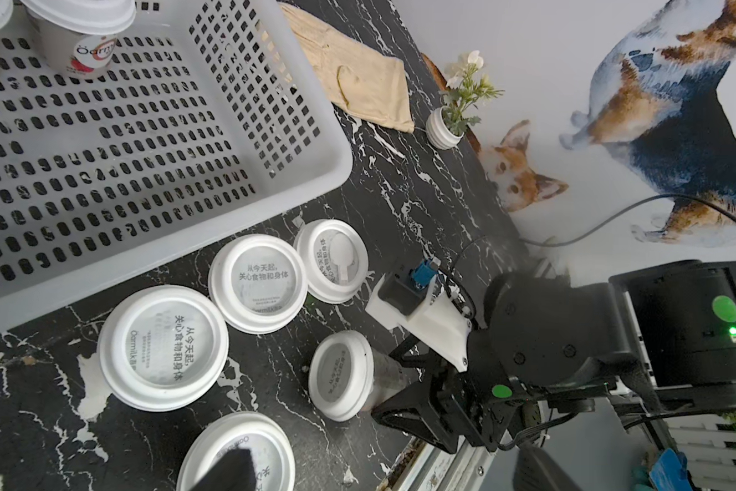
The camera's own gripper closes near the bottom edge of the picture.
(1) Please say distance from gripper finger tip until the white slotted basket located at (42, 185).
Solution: around 0.320 meters
